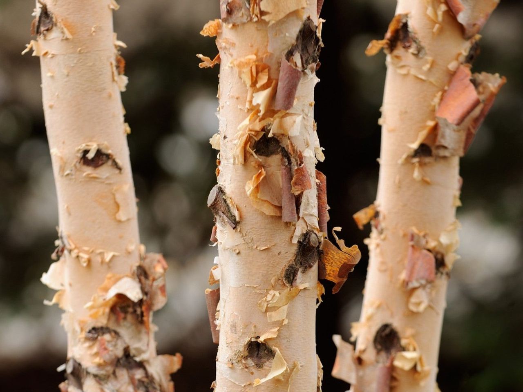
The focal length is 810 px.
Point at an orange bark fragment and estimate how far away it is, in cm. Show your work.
Location: (337, 262)
Edges: (332, 293), (343, 241)
Apparent size = √((343 − 332)² + (293 − 241)²) = 53 px
Actual size ≈ 3.4 cm
Distance = focal length × actual size / apparent size = 810 × 3.4 / 53 = 52.0 cm
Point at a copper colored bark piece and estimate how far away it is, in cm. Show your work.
Location: (464, 110)
Edges: (442, 155), (483, 72)
Apparent size = √((483 − 442)² + (155 − 72)²) = 93 px
Actual size ≈ 8.3 cm
Distance = focal length × actual size / apparent size = 810 × 8.3 / 93 = 72.3 cm
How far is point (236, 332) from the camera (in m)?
0.514
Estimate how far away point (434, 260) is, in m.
0.767
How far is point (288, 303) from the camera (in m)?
0.508
